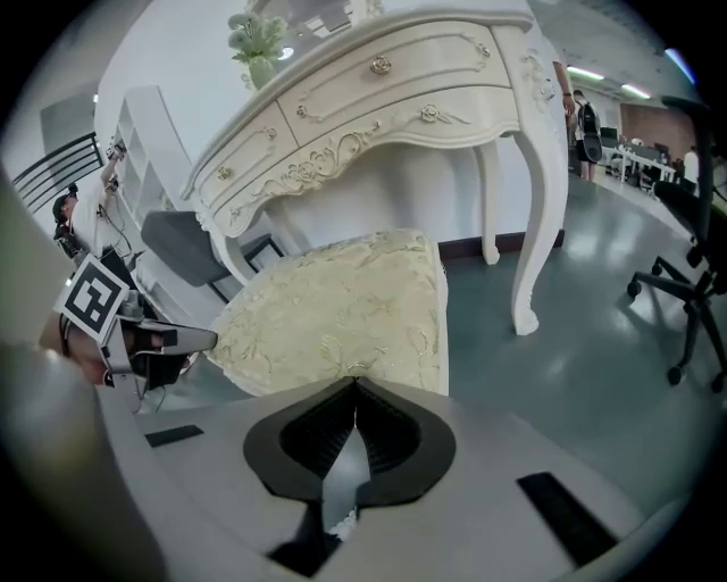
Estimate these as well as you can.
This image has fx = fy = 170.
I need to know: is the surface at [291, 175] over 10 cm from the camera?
yes
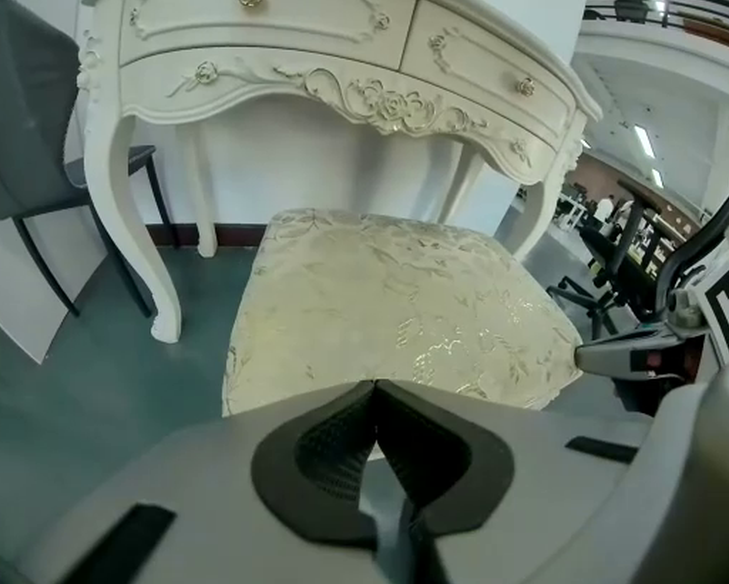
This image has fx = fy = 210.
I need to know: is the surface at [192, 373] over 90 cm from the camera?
no
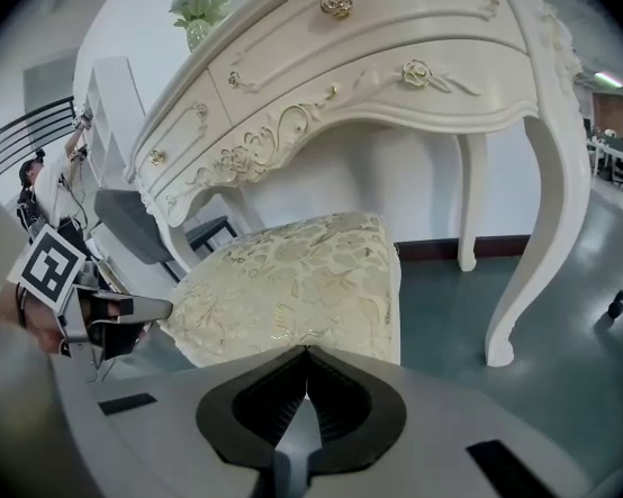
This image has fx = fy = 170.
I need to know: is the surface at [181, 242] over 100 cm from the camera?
no
